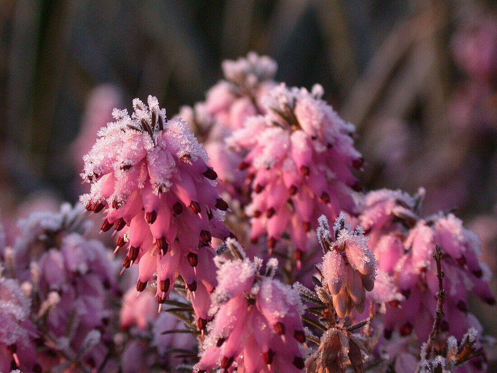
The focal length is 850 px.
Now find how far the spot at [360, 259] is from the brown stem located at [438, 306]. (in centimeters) About 1.5 cm.
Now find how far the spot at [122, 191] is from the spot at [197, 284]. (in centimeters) About 1.8 cm.
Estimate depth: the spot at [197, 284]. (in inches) About 4.8 in.
